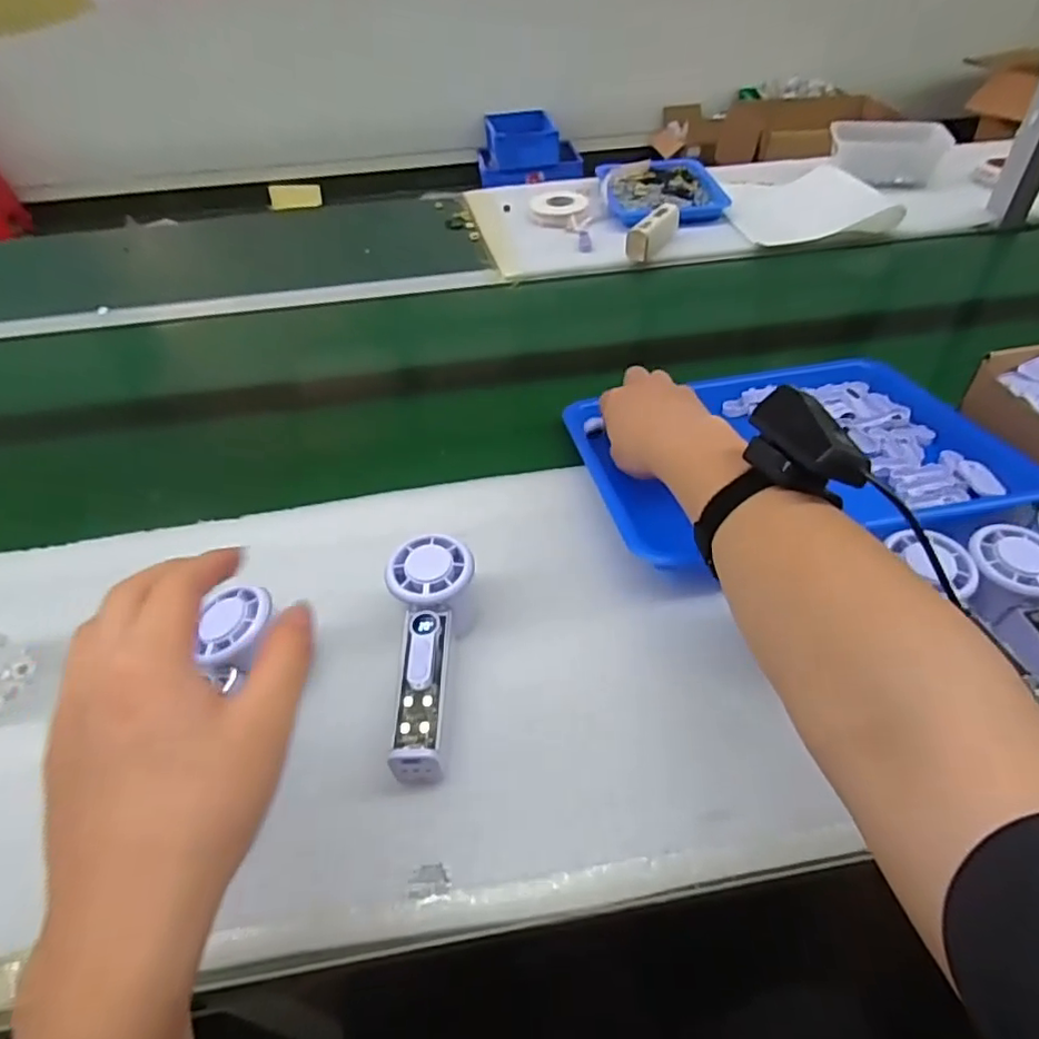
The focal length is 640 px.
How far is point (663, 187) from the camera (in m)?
1.012
